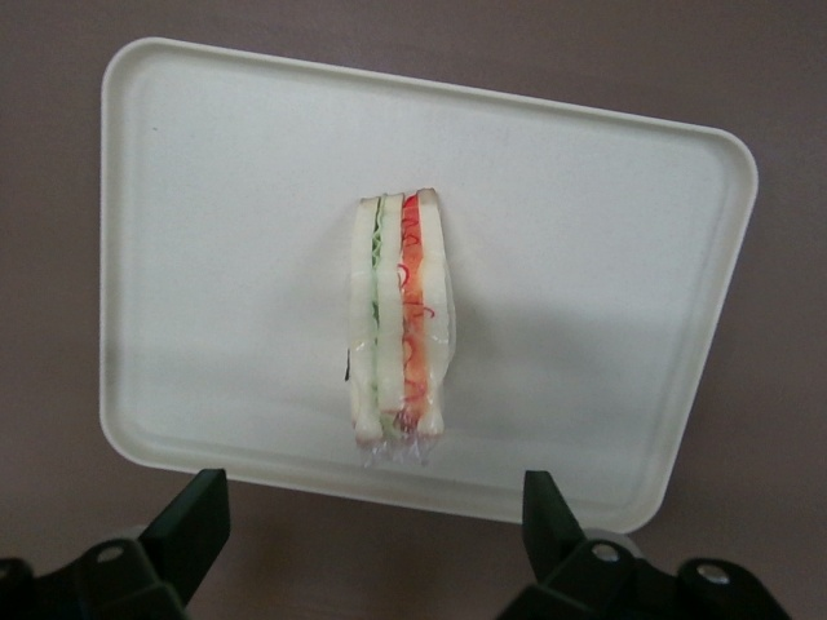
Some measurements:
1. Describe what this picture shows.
A wrapped sandwich with green and red-orange fillings lies on a cream-white tray on a brown surface, with two black gripper fingers at the bottom edge.
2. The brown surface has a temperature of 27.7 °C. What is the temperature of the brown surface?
The brown surface is at 27.7 °C.
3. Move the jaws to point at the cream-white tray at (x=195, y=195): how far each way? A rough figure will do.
left by 5 in and up by 4 in
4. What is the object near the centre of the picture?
It is a sandwich in clear plastic wrap.
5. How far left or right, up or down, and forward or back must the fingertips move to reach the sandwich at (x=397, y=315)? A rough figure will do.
right by 0 in, up by 1 in and forward by 4 in
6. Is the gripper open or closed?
The gripper is open.
